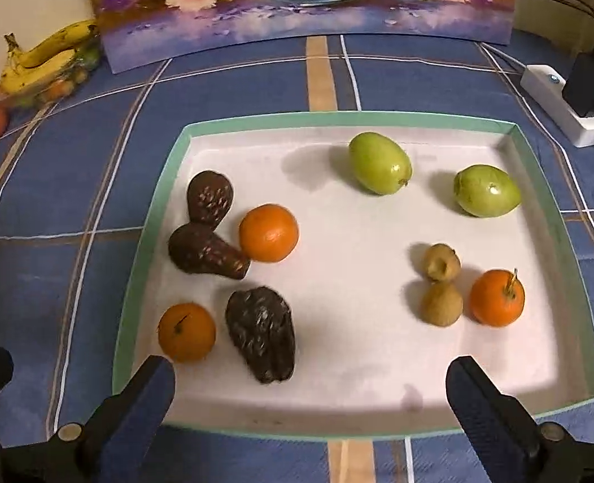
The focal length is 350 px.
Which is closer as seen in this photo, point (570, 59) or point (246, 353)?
point (246, 353)

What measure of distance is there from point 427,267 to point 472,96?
223 mm

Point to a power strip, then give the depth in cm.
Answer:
(564, 107), 26.7 cm

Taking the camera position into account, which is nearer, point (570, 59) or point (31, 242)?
point (31, 242)

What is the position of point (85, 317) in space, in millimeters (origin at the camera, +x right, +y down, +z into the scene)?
(-161, 55, 223)

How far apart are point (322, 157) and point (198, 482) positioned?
0.248m

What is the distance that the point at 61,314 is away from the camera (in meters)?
0.226

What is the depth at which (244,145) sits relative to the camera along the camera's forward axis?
288 millimetres

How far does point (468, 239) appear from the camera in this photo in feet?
0.731

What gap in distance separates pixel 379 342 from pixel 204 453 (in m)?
0.123

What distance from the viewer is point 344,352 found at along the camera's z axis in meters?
0.193

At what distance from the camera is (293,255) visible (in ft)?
0.754

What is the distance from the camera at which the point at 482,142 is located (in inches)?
10.44

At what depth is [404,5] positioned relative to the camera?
358 mm

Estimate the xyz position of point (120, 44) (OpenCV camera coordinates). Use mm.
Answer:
(-253, -285, 392)

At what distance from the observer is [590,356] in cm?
14.8

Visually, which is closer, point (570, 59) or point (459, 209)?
point (459, 209)

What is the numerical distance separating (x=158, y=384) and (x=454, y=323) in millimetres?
173
